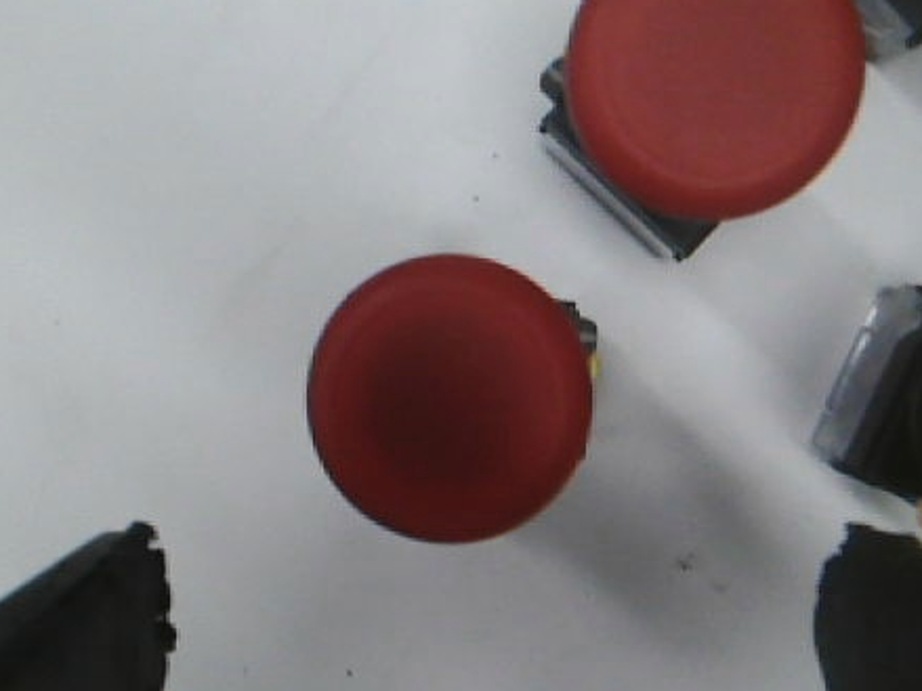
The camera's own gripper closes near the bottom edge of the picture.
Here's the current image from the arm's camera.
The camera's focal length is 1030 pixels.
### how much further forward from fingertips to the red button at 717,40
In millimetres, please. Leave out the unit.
42

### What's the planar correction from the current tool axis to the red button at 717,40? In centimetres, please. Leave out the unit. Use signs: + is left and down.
(-2.9, -6.4)

